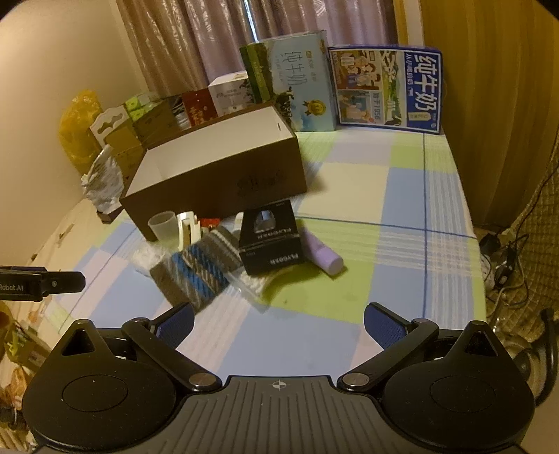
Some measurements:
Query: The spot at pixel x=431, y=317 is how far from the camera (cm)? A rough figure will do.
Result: 27 centimeters
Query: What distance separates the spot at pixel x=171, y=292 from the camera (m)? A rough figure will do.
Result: 0.34 meters
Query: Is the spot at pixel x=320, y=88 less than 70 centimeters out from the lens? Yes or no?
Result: Yes
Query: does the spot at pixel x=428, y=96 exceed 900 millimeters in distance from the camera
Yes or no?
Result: No
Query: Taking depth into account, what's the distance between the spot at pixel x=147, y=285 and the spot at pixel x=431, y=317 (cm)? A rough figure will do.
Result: 44 centimeters
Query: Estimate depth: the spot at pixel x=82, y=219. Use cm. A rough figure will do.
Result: 128 centimeters
